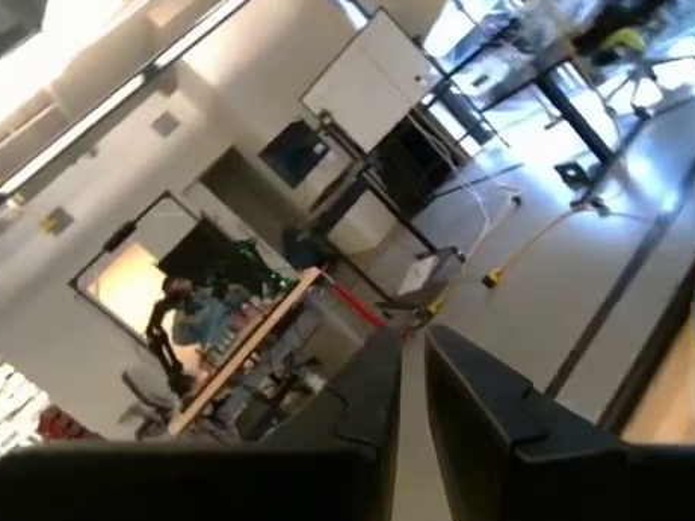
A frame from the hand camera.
### What depth would a depth sensor at the camera report for the point at 491,195?
~4.12 m

### What depth would a depth sensor at the camera report for the point at 12,290?
~4.38 m

### What depth would a depth sensor at the camera report for the point at 311,23?
~4.41 m

### What depth would a depth sensor at the camera report for the point at 642,192?
~2.40 m

### What depth would a depth sensor at the camera report for the point at 333,136?
~3.34 m

### What depth would a depth sensor at the camera report for the point at 228,165?
~4.38 m

### Between the point at 333,136 and the point at 642,192, how far is it?
~1.92 m

### what depth is the point at 148,80 at
~3.31 m

